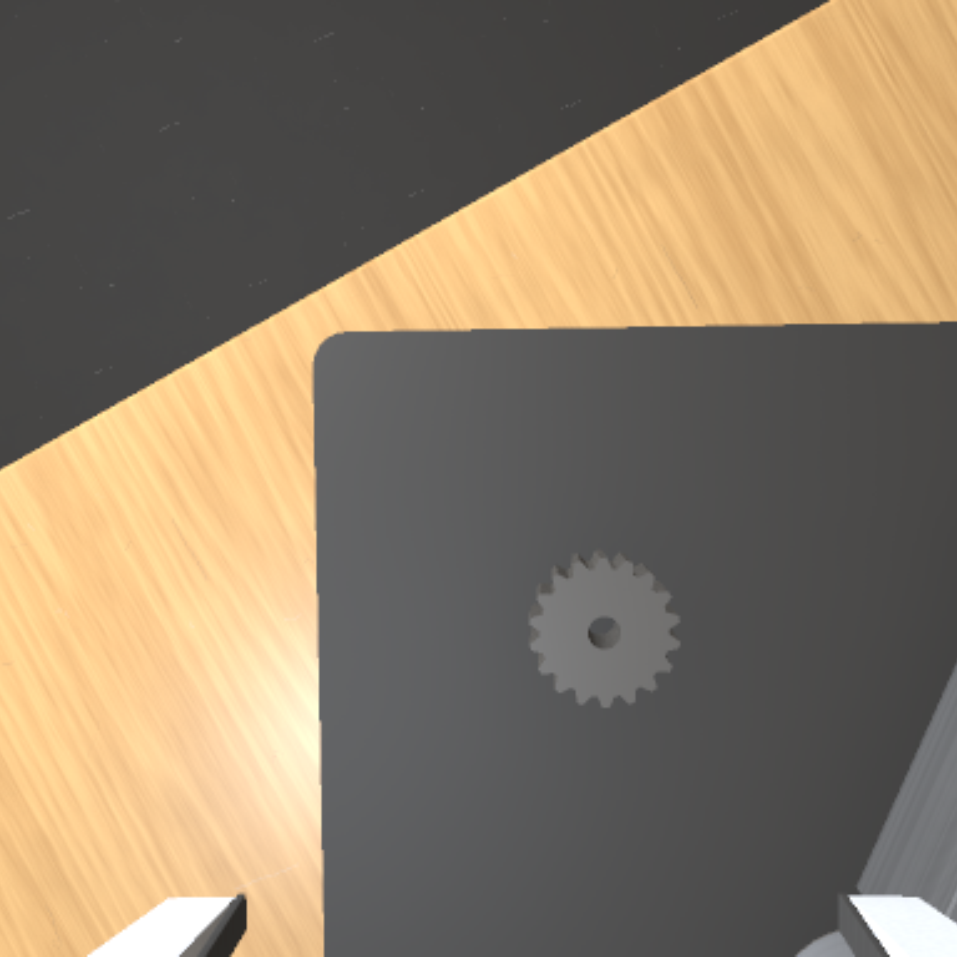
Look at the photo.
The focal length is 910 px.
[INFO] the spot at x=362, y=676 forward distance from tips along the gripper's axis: 22.0 centimeters.
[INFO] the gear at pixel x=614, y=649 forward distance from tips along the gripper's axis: 19.6 centimeters.
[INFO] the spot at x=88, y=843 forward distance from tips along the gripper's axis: 22.1 centimeters.
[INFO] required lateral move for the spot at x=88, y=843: Left.
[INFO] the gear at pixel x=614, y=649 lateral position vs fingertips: Right: 2.5 centimeters.
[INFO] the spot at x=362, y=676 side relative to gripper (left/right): Left.
